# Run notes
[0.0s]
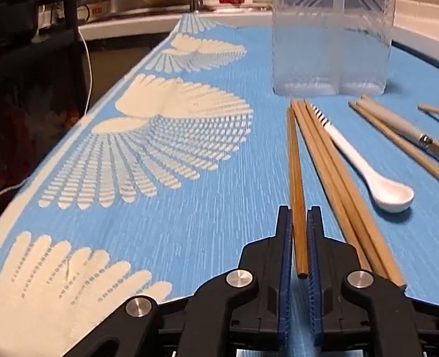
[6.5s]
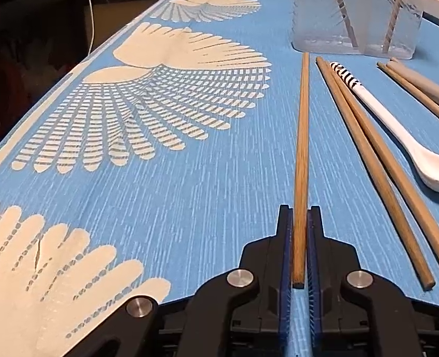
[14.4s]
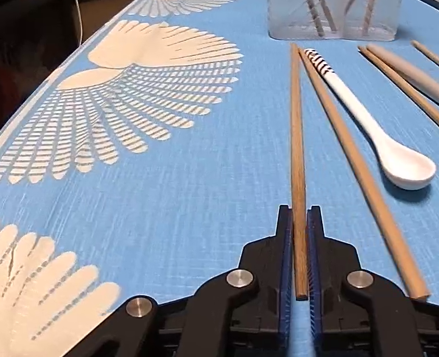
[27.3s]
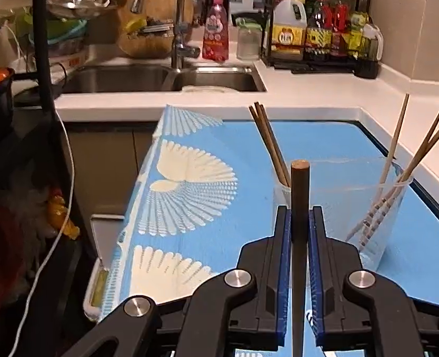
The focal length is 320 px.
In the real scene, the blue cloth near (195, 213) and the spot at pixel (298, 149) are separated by 0.291 m, point to point.
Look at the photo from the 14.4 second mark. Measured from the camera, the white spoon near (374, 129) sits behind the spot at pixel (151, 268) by 0.041 m.
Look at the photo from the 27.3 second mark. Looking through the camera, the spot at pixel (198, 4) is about 1.149 m away.
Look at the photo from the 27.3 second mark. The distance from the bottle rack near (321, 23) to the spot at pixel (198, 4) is 0.492 m.
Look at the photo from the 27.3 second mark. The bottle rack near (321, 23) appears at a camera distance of 1.040 m.
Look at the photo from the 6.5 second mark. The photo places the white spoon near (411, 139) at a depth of 0.162 m.
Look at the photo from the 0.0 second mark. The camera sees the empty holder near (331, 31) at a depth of 0.323 m.
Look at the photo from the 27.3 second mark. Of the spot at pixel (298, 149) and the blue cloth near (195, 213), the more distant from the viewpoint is the spot at pixel (298, 149).
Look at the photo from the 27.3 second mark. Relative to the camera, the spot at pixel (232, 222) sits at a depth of 0.494 m.
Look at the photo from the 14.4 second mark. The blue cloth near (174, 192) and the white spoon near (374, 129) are 0.113 m apart.
